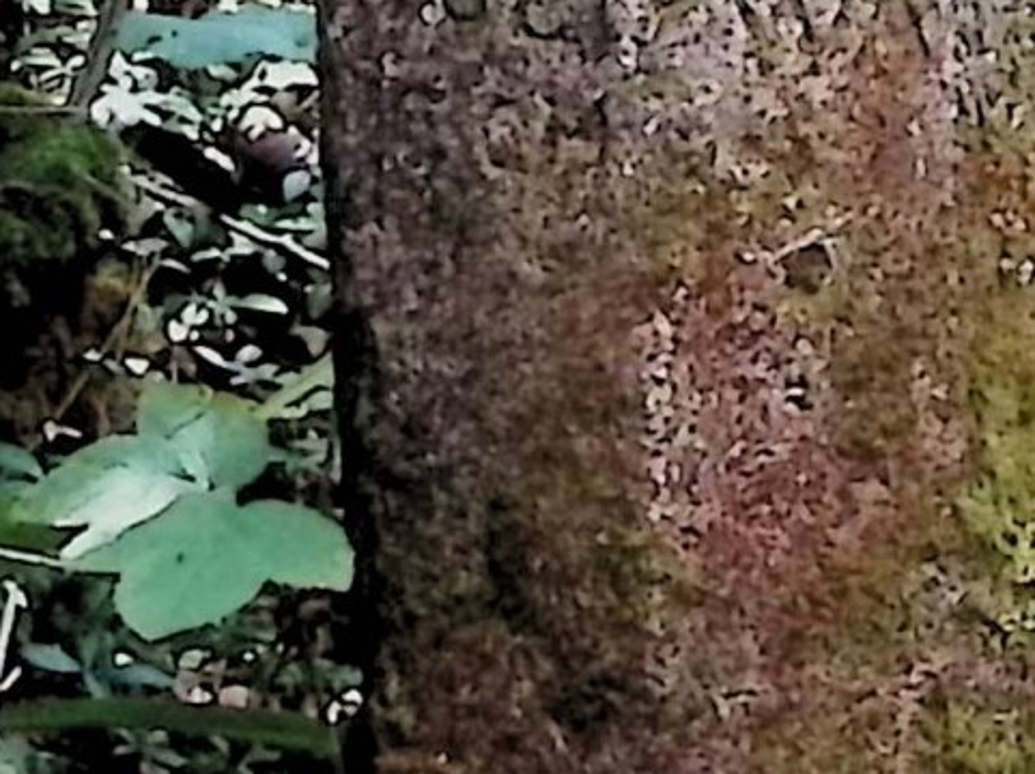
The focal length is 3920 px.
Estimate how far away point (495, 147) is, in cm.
171.7
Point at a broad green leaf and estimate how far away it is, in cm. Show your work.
Location: (218, 560)
Edges: (95, 570), (345, 536)
Span in pixels = √((345 - 95)² + (570 - 536)²) = 252 px
Real span ≈ 10.1 cm
Depth = focal length × real span / span in pixels = 3920 × 10.1 / 252 = 157.1 cm
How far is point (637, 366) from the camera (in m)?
1.712
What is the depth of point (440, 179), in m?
1.732
